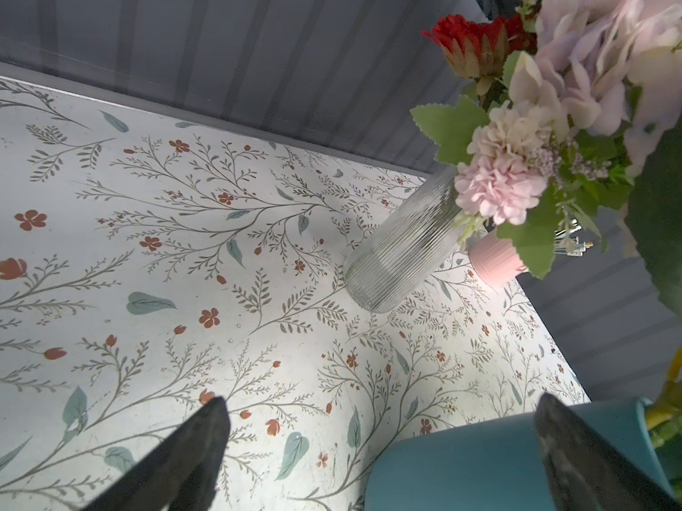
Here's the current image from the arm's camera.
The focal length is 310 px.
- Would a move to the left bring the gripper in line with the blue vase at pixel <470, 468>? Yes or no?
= no
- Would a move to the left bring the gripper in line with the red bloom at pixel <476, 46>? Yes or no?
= no
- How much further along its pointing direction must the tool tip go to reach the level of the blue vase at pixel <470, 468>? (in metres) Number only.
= 0.051
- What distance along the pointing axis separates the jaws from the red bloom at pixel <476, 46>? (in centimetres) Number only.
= 18.0
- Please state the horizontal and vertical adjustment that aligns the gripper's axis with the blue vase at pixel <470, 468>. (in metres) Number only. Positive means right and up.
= (0.058, -0.126)
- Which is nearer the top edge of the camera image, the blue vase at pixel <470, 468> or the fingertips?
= the fingertips
